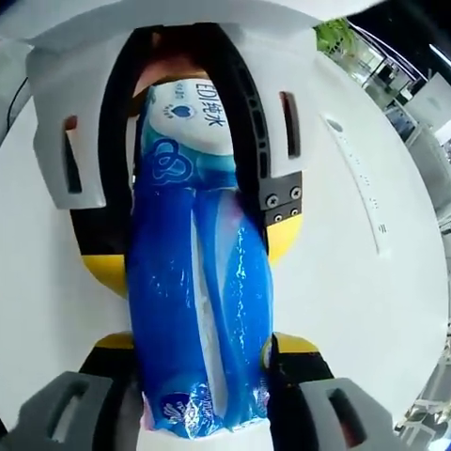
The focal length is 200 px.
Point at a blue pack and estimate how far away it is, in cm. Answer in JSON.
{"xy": [197, 267], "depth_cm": 7.9}
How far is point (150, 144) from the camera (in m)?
0.12
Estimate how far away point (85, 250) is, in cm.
7.1
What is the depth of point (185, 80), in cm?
14.0
